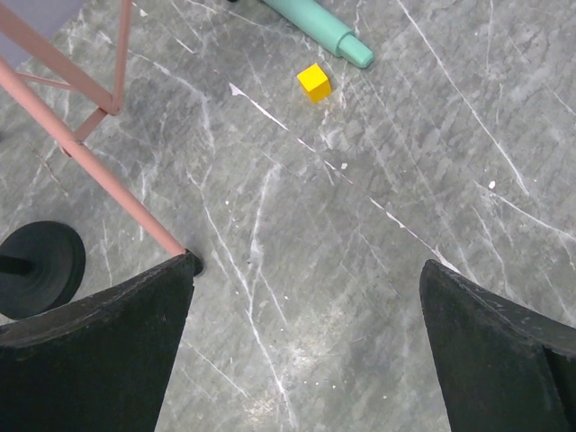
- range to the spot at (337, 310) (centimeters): 35.5
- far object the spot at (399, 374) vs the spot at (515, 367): spot at (399, 374)
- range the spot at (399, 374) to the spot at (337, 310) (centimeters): 7.6
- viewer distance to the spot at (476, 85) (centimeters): 38.1
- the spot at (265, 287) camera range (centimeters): 38.0
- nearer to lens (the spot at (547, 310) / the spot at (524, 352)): spot at (524, 352)
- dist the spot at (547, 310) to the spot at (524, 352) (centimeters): 30.1
